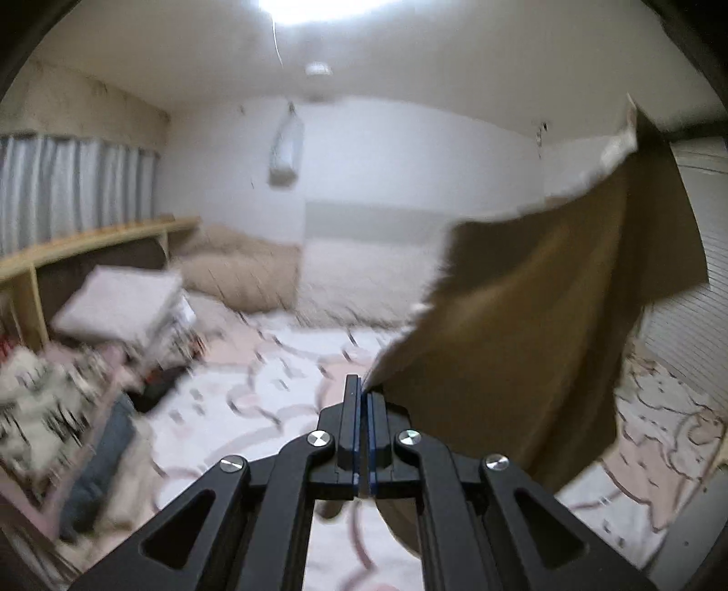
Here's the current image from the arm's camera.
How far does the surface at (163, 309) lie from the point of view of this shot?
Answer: 17.3 inches
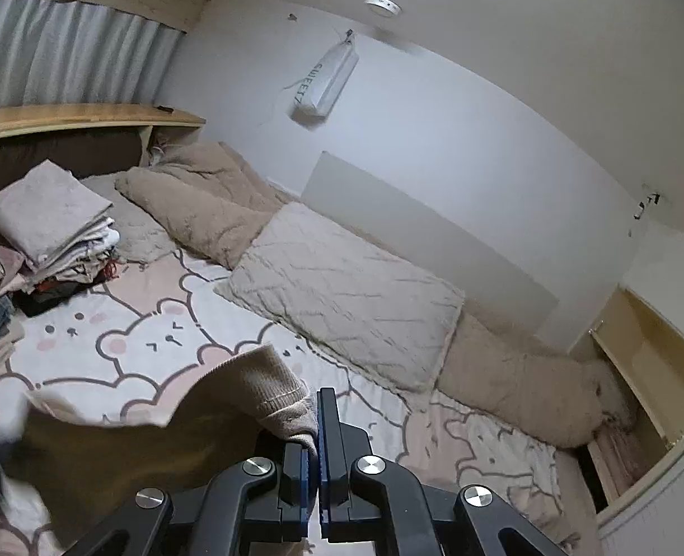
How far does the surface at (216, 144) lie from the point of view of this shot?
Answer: 44.9 inches
